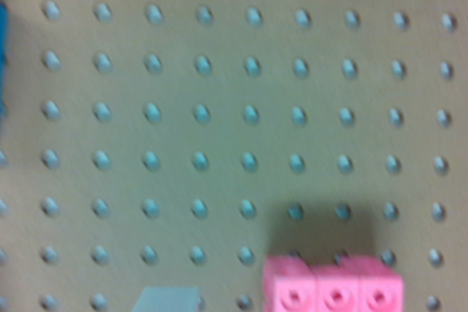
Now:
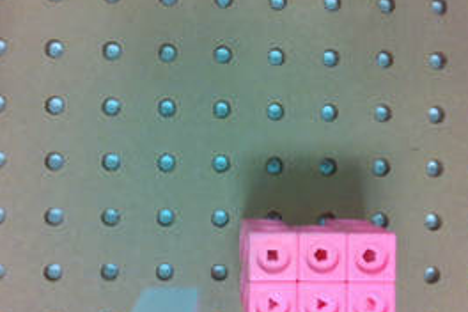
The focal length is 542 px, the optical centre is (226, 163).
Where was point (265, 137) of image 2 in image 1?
[287, 186]
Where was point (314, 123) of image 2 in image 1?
[332, 173]
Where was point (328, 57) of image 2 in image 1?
[345, 115]
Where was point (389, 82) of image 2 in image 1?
[399, 137]
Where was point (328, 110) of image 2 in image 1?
[344, 162]
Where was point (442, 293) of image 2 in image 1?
out of view
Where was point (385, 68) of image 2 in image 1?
[396, 125]
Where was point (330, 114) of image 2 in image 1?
[346, 165]
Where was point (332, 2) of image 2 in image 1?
[349, 67]
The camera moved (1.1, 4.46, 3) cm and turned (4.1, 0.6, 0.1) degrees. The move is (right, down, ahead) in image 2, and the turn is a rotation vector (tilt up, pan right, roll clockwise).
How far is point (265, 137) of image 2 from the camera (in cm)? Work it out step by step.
Match in image 1: (287, 186)
Lens distortion: small
Without the rotation = (287, 186) rotated by (-4.1, -0.6, -0.1) degrees = (282, 225)
Shift in y = 225 - 137 = 88 px
Pixels from centre = 225 - 163 = 62 px
Depth = (focal length · move down - pixels from centre · move ahead) / shift = (542 · 4.46 - 62 · 3) / 88 = (2417.32 - 186) / 88 = 2231.32 / 88 = 25.4 cm
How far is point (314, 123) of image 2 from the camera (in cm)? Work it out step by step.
Match in image 1: (332, 173)
Lens distortion: small
Without the rotation = (332, 173) rotated by (-4.1, -0.6, -0.1) degrees = (327, 212)
Shift in y = 212 - 123 = 89 px
Pixels from centre = 212 - 163 = 49 px
Depth = (focal length · move down - pixels from centre · move ahead) / shift = (542 · 4.46 - 49 · 3) / 89 = (2417.32 - 147) / 89 = 2270.32 / 89 = 25.5 cm
